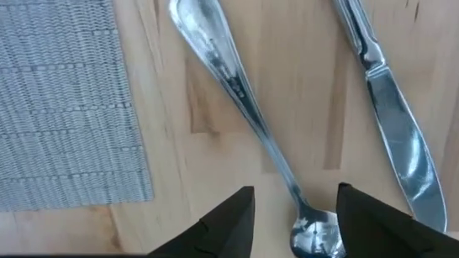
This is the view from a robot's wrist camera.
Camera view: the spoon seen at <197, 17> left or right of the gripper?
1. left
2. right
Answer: 1
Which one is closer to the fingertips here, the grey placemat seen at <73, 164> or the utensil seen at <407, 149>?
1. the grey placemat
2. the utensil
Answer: 2
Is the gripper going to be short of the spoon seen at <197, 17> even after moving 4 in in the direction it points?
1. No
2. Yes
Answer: 1
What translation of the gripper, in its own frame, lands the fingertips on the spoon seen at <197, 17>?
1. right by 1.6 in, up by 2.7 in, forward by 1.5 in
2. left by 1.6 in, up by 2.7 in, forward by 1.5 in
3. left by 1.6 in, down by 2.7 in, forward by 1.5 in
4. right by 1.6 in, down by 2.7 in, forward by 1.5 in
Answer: 2
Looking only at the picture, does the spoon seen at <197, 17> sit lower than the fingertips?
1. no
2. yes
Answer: 1
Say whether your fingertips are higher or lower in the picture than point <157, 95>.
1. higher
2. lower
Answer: 2
